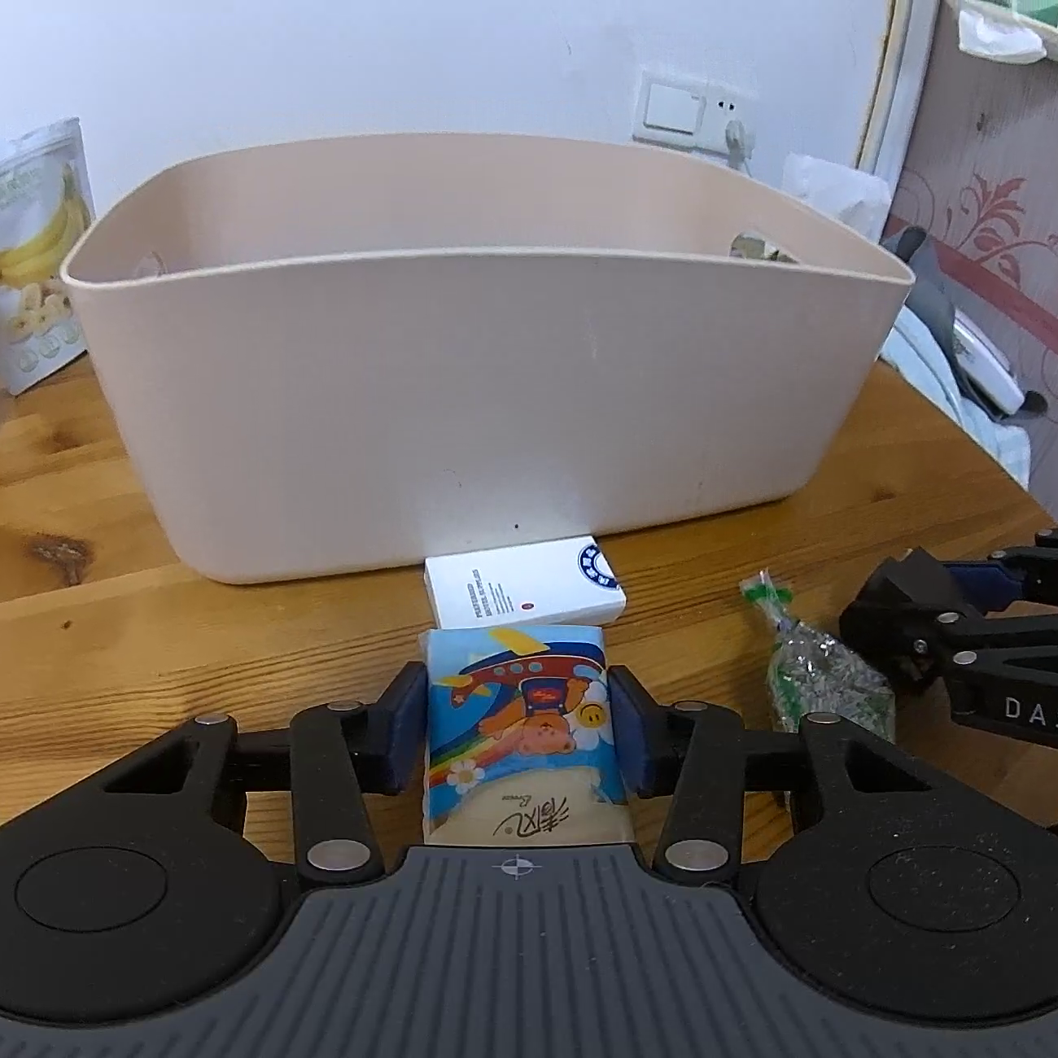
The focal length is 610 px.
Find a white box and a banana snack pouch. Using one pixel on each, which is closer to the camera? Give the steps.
White box: at (559, 582), depth ≈ 19.7 cm
Banana snack pouch: at (21, 310), depth ≈ 25.2 cm
Depths: 19.7 < 25.2
Closer to the camera: white box
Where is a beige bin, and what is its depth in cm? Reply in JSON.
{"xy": [360, 351], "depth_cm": 13.2}
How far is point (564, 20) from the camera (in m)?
0.435
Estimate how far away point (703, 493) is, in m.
0.223
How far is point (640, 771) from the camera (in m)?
0.103
